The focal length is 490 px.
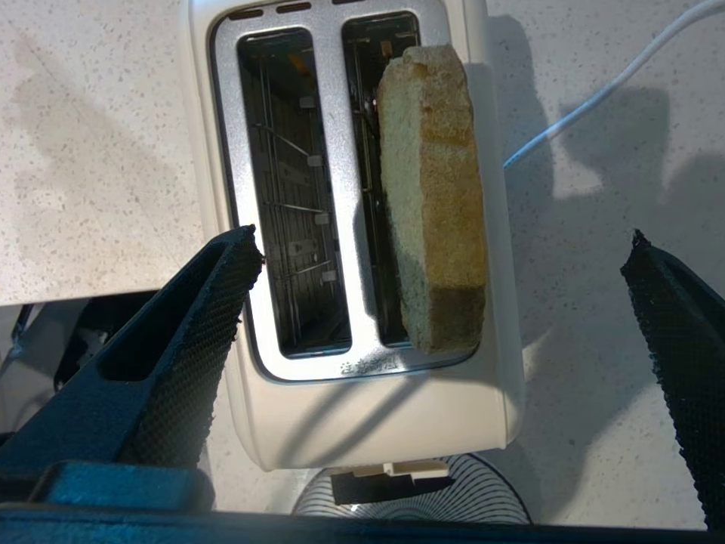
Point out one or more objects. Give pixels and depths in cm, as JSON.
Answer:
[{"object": "bread", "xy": [431, 204], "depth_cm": 12.6}]

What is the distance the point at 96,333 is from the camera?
1.058 meters

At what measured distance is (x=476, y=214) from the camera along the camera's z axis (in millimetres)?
126

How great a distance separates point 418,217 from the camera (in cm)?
13.2

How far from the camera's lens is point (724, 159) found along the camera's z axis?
1.083 feet

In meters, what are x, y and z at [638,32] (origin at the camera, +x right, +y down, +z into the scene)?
(0.193, -0.167, 0.327)

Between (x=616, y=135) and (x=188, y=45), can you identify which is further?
(x=616, y=135)

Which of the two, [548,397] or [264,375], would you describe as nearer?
[264,375]

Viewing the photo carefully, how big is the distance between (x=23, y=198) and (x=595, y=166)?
1.393 feet

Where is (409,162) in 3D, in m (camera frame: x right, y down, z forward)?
(0.013, -0.031, 0.136)

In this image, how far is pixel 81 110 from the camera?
0.372 m

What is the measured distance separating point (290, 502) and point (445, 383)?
25.0 centimetres

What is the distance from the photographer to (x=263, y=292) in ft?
0.671

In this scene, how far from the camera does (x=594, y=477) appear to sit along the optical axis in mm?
362

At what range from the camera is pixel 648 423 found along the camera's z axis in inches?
13.93

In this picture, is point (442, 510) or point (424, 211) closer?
point (424, 211)

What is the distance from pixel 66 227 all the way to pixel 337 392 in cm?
29.0

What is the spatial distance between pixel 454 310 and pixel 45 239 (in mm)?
367
